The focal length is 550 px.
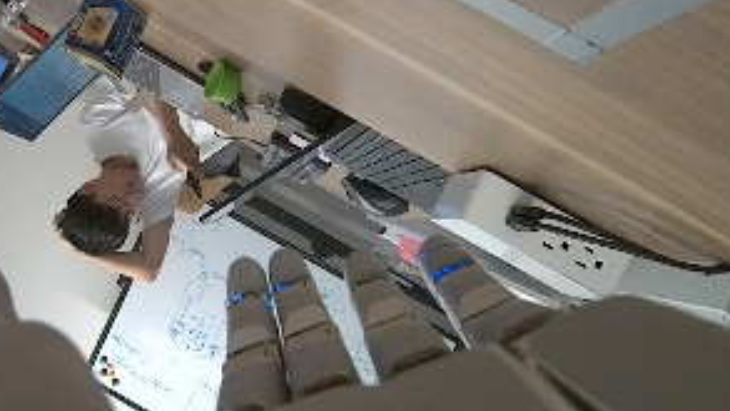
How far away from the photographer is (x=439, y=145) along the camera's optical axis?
19.98 inches

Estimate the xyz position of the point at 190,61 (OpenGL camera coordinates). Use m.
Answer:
(-0.257, 0.198, -0.793)

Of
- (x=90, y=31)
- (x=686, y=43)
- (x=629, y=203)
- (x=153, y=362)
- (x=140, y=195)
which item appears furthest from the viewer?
(x=153, y=362)

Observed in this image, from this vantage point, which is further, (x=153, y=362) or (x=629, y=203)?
(x=153, y=362)

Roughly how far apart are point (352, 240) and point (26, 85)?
1321 mm

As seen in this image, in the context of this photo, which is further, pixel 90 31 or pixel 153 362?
pixel 153 362

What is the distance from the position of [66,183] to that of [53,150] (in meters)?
0.136

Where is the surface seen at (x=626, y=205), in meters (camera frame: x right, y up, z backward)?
(0.169, -0.002, -0.448)

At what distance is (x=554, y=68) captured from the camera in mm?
318

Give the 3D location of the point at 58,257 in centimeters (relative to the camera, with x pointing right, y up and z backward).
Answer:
(-125.5, -19.1, -204.3)

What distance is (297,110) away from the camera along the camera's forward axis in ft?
2.283

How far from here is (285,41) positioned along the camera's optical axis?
1.443ft

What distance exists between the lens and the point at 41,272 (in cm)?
202.0

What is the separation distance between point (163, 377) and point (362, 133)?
5.176 ft

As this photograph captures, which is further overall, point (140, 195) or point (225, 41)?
point (140, 195)

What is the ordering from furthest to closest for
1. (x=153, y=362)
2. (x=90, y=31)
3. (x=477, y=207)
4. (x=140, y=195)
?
1. (x=153, y=362)
2. (x=140, y=195)
3. (x=90, y=31)
4. (x=477, y=207)

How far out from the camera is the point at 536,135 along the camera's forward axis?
40.3 cm

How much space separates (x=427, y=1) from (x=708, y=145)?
0.149 meters

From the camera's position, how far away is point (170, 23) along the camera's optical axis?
0.660m

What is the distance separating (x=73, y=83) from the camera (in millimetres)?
1001

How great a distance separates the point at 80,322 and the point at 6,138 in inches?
30.67

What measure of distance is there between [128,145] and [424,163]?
1301mm

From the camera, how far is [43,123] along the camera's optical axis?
3.374 feet
